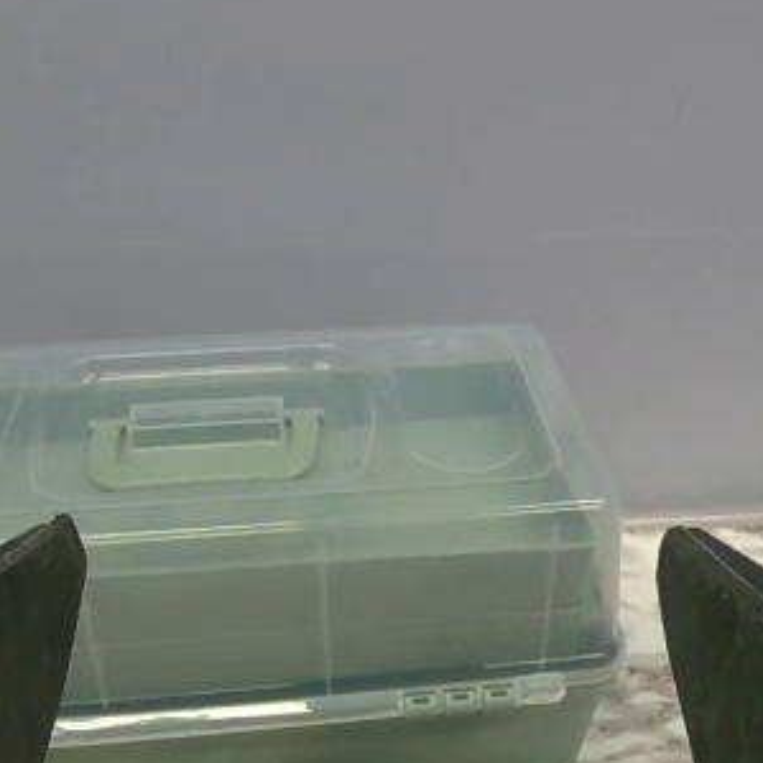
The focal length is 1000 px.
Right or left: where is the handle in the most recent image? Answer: Left
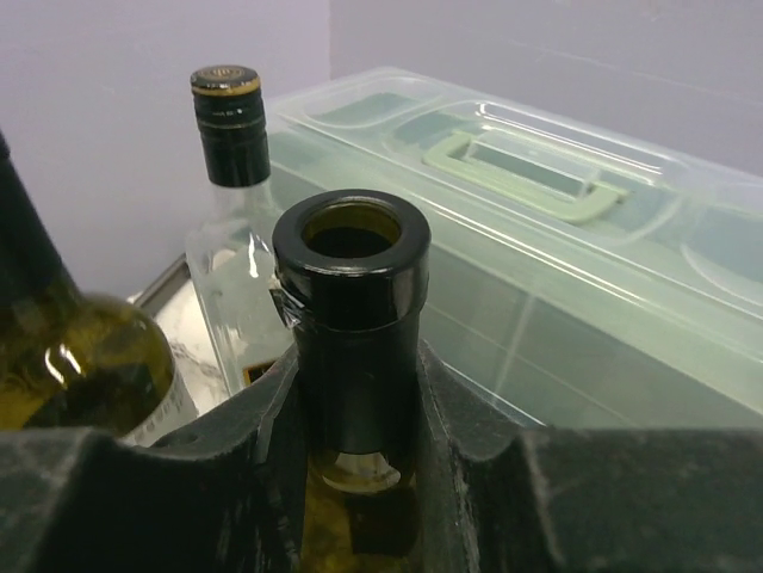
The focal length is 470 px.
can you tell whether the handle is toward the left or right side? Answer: Right
